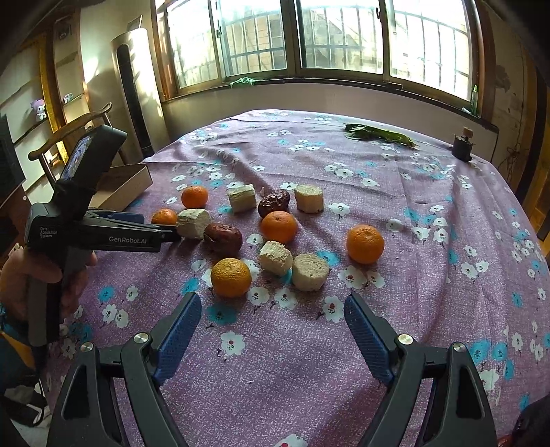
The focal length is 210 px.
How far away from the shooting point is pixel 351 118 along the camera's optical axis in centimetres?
57.2

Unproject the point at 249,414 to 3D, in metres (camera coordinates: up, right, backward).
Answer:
(-0.117, -0.015, -0.102)

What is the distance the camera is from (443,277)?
13.5 cm

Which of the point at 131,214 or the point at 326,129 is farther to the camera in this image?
the point at 326,129

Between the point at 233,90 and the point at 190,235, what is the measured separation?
157.2 cm

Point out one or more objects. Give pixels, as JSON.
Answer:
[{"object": "wooden chair", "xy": [68, 134]}]

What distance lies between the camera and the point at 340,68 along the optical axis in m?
1.053

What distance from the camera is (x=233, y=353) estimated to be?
5.39 inches

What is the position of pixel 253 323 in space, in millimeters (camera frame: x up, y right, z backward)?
(-67, -14, -154)

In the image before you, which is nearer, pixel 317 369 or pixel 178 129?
pixel 317 369

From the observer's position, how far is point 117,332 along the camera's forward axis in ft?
0.477

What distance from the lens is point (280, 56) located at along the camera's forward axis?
1166 mm

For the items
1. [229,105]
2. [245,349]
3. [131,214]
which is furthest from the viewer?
[229,105]

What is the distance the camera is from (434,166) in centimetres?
32.5

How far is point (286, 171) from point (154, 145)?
1.887 m

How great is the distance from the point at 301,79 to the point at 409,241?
132.4cm

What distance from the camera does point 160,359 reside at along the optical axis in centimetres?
6.2

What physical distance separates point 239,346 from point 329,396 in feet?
0.244
